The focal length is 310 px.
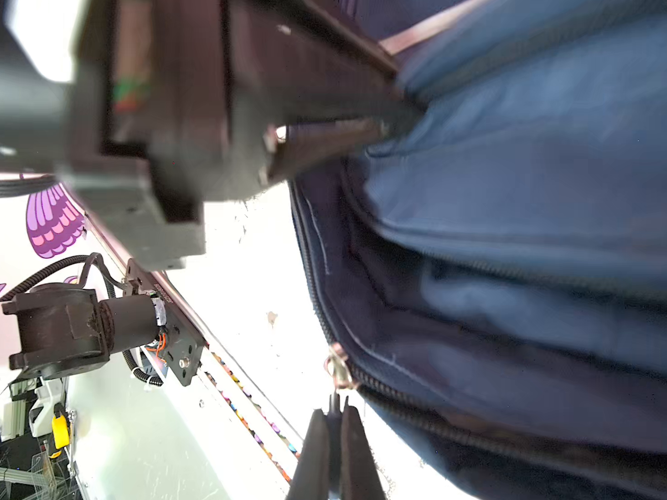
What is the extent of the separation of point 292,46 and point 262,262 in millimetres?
239

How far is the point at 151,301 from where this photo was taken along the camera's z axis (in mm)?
398

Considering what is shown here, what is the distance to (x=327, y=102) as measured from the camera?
0.09 meters

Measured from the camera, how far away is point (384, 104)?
0.10m

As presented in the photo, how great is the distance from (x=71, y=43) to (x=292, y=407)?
0.29 metres

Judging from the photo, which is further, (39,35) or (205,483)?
(205,483)

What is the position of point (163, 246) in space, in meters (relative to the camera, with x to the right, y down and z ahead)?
(-0.046, -0.001, 0.083)

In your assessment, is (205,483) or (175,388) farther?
(175,388)

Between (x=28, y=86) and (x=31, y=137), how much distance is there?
0.01 meters

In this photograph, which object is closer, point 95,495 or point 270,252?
point 270,252

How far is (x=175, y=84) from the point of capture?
0.06m

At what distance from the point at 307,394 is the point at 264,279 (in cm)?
10.8

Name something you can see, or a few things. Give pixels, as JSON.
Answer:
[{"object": "metal slider", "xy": [338, 367]}]

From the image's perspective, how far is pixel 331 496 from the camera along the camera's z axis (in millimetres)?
82

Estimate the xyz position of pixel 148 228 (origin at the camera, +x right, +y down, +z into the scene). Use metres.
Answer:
(-0.043, -0.005, 0.071)

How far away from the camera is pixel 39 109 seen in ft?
0.22

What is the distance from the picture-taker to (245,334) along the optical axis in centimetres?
32.3

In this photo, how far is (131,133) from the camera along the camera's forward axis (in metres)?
0.06
